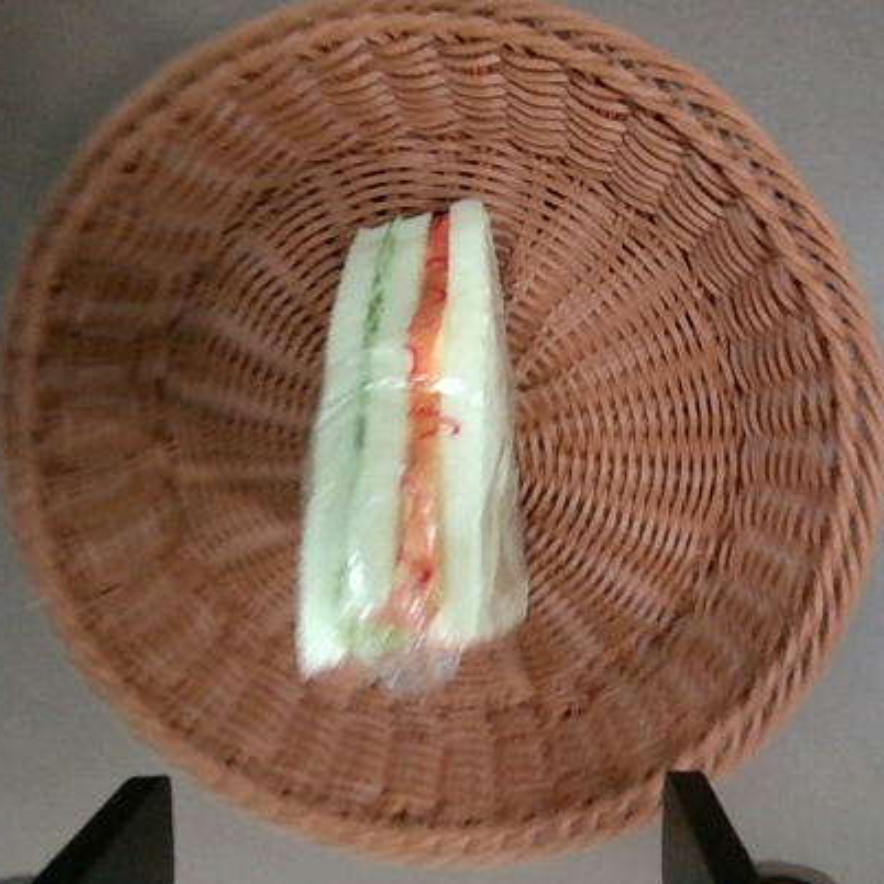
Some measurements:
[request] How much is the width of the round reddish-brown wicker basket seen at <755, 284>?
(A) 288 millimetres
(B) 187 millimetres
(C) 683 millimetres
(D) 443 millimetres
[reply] (A) 288 millimetres
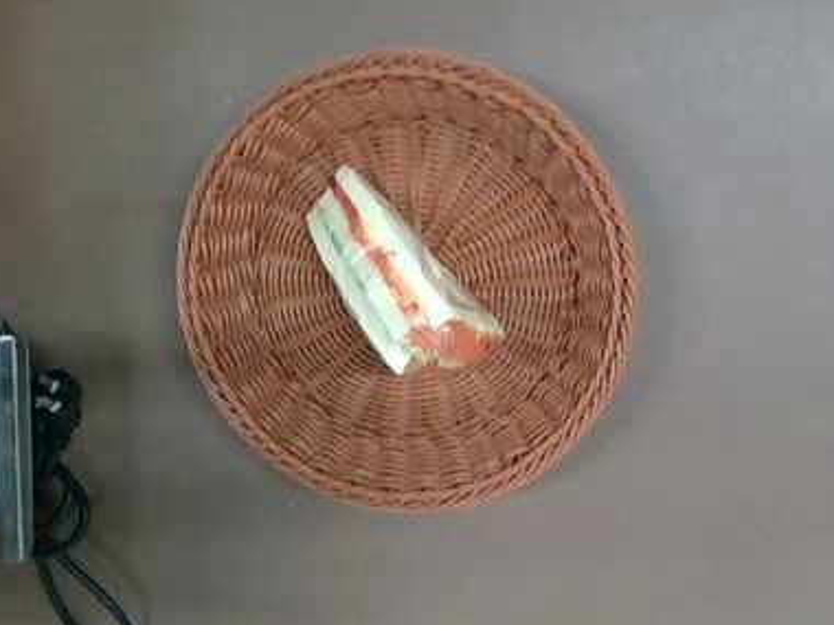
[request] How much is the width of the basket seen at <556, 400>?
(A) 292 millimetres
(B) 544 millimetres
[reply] (A) 292 millimetres
